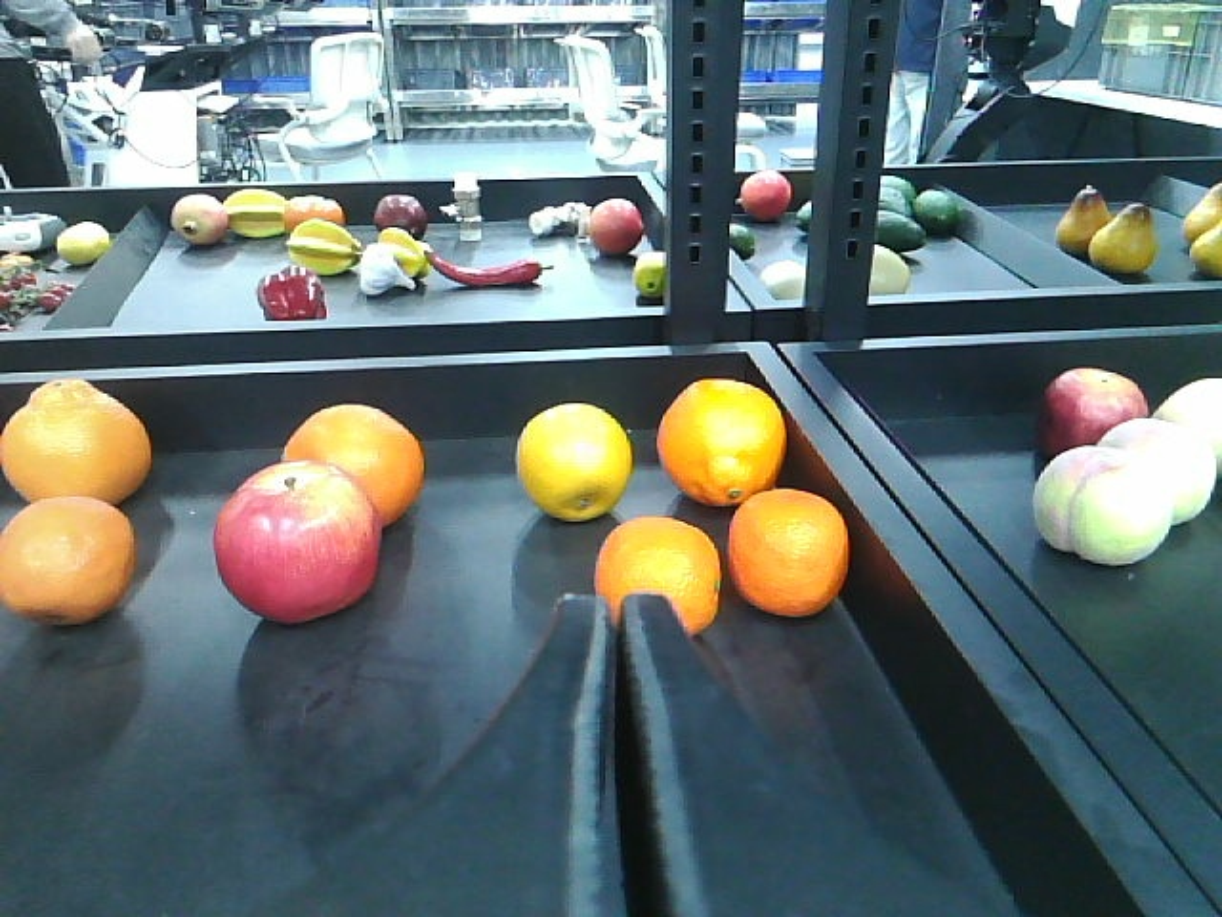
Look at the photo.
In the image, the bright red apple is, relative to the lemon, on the left.
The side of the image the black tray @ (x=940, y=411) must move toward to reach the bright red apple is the left.
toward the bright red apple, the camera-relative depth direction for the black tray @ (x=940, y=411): closer
